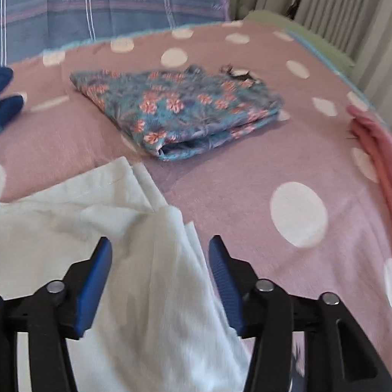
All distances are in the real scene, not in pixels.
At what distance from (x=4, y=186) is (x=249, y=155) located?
266mm

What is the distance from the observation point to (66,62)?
0.449 metres

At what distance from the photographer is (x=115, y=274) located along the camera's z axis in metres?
0.164

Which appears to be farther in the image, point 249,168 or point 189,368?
point 249,168

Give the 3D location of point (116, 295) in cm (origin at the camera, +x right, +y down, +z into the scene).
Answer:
(-5.6, 7.5, 15.5)

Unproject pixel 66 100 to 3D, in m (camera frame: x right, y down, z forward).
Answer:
(-0.187, -0.139, 0.282)

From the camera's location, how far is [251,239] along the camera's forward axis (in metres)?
0.206

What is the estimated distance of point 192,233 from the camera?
0.622 feet

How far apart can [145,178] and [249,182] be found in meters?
0.106

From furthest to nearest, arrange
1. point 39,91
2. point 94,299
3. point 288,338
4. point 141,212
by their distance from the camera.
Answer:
point 39,91 → point 141,212 → point 94,299 → point 288,338

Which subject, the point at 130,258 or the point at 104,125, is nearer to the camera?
the point at 130,258

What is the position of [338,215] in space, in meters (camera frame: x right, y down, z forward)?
(0.167, 0.024, 0.234)

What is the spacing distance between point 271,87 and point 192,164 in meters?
0.328

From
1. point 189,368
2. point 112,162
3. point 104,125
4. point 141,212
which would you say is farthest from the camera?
point 104,125

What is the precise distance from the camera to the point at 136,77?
0.323 metres

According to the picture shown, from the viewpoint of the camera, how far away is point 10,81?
8.70 inches

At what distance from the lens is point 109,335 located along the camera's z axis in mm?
138

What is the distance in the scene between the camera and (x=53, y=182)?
191mm

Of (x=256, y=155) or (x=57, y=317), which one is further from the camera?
(x=256, y=155)

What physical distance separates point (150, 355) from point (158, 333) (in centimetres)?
1.9

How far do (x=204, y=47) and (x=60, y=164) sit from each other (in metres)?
0.516

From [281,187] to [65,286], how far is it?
0.223 meters

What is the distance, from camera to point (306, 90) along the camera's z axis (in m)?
0.459
